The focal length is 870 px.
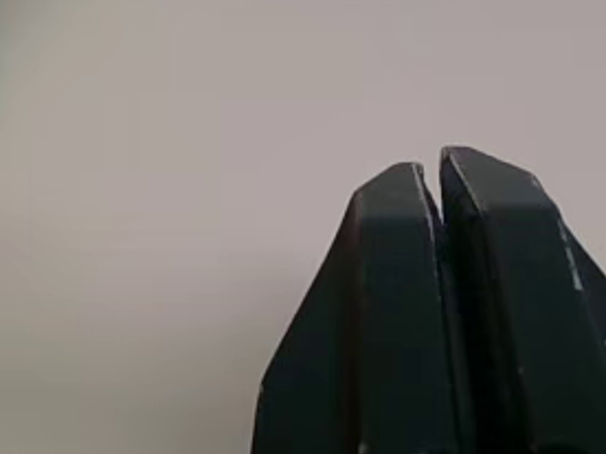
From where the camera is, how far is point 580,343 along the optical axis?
64 millimetres

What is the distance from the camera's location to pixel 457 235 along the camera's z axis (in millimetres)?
79

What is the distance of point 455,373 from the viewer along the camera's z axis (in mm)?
71

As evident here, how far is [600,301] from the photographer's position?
6.9 centimetres

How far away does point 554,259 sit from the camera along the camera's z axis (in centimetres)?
7.0
